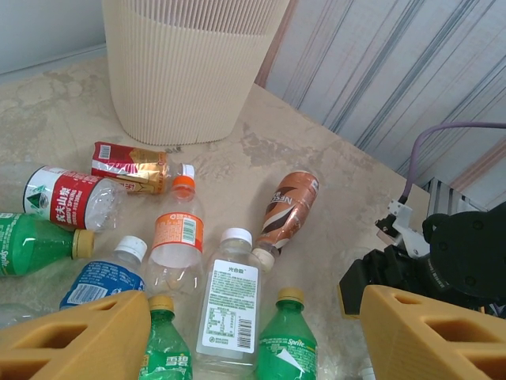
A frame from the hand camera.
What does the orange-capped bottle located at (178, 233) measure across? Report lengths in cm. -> about 5.3 centimeters
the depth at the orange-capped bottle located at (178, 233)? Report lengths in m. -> about 0.337 meters
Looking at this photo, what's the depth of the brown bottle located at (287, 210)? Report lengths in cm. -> about 42.1 centimeters
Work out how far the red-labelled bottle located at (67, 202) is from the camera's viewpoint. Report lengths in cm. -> about 31.8 centimeters
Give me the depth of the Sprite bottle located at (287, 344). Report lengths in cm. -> about 29.7 centimeters
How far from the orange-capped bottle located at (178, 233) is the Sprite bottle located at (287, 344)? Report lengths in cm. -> about 15.8 centimeters
